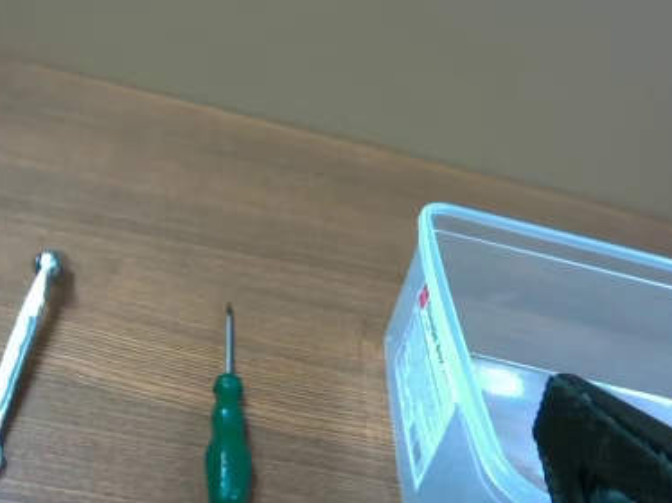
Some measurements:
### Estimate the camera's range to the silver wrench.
I'd estimate 334 mm.

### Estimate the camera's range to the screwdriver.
I'd estimate 262 mm.

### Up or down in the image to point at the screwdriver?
Camera frame says down.

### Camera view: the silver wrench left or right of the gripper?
Going by the photo, left.

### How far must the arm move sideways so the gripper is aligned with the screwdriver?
Roughly 18 mm left.

